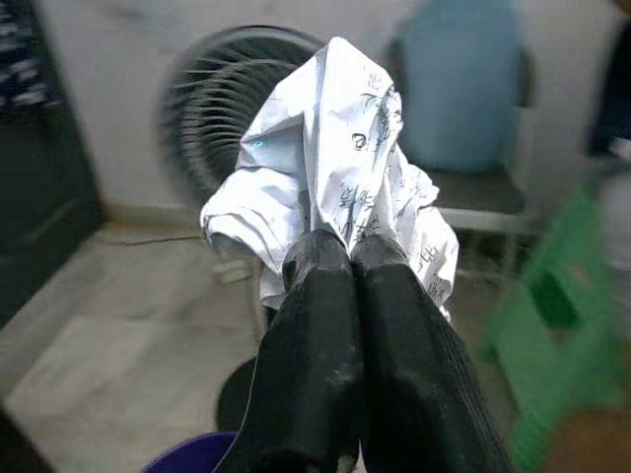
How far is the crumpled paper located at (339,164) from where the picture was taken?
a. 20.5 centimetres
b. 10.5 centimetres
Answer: b. 10.5 centimetres
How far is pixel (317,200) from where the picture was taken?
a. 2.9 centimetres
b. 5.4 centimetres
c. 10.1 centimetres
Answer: c. 10.1 centimetres
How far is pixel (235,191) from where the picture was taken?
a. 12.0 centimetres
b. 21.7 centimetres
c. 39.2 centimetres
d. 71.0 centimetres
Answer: a. 12.0 centimetres
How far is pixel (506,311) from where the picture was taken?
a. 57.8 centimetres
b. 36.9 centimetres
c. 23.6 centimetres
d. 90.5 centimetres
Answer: d. 90.5 centimetres
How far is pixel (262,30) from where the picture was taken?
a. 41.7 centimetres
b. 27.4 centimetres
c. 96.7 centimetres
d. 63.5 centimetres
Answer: a. 41.7 centimetres
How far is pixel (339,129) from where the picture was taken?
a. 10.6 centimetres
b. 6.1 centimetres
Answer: a. 10.6 centimetres
